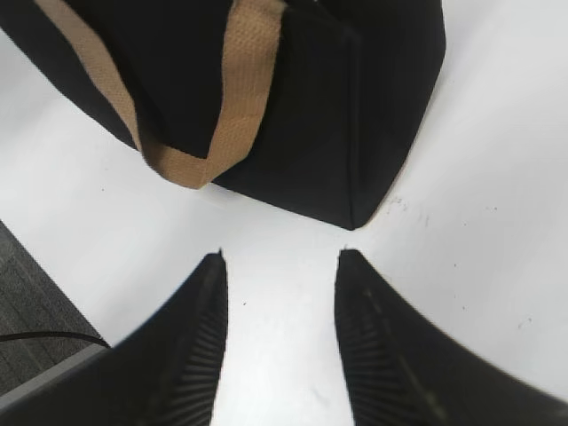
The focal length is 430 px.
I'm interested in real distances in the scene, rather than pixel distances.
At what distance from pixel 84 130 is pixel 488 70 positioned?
1.149ft

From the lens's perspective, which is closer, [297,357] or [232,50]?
[232,50]

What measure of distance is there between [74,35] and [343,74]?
0.545 feet

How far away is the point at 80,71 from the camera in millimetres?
296

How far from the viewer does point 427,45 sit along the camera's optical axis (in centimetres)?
28.0

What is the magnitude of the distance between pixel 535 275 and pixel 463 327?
0.059 metres

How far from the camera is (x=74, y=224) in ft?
1.275

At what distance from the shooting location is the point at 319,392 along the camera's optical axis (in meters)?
0.309

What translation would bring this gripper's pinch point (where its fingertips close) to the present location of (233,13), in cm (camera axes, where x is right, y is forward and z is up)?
(-2.2, 7.4, 10.7)

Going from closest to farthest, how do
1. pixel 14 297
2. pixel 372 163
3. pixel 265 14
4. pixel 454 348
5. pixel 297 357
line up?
pixel 454 348
pixel 265 14
pixel 372 163
pixel 297 357
pixel 14 297

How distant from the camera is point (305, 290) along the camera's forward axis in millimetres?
328

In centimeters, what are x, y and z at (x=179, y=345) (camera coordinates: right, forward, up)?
(-1.8, 7.5, -2.6)

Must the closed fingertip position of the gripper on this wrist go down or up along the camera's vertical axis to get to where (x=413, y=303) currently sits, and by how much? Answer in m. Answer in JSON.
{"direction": "down", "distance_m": 0.049}

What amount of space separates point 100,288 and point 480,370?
0.356m

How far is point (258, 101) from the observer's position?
233 millimetres

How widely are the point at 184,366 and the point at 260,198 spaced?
0.274 metres

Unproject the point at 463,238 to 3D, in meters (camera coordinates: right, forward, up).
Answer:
(0.126, 0.309, -0.029)

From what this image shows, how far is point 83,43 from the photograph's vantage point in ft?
0.844

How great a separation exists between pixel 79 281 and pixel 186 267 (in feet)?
0.323

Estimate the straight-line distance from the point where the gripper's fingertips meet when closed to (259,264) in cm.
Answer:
22.3

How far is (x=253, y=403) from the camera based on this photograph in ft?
1.042

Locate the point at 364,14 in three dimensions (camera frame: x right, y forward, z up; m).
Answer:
(0.033, 0.187, 0.078)

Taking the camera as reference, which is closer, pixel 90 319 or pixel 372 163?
pixel 372 163

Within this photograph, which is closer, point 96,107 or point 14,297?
point 96,107

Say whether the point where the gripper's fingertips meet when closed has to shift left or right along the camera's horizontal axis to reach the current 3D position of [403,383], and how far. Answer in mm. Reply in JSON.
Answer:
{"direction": "right", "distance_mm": 19}

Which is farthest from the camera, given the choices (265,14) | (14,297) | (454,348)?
(14,297)

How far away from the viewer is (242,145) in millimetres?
265
